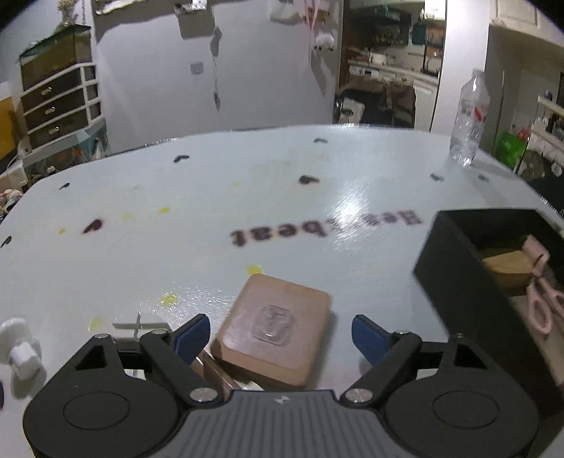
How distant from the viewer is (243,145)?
1.424 feet

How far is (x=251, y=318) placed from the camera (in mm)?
170

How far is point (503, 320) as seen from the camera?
11.6 centimetres

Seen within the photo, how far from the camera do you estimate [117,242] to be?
246 mm

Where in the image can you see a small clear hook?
(139, 326)

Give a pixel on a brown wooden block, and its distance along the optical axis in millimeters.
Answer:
[275, 331], 163 millimeters

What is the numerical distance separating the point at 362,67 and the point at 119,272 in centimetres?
321.0

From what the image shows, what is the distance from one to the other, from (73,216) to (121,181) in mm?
101

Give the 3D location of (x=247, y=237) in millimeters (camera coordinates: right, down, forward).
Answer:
(-32, -19, 254)

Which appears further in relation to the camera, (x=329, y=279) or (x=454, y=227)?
(x=329, y=279)

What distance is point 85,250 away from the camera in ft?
0.78

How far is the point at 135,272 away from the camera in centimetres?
21.7

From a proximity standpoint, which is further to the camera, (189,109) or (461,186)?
(189,109)

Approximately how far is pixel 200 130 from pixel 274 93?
38.7 centimetres

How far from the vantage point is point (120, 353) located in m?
0.08

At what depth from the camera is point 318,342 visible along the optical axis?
0.16 metres

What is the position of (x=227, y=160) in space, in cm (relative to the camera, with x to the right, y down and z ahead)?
(-8.5, -15.1, 38.7)

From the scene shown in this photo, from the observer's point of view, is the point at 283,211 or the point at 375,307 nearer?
the point at 375,307

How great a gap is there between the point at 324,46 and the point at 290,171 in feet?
3.31
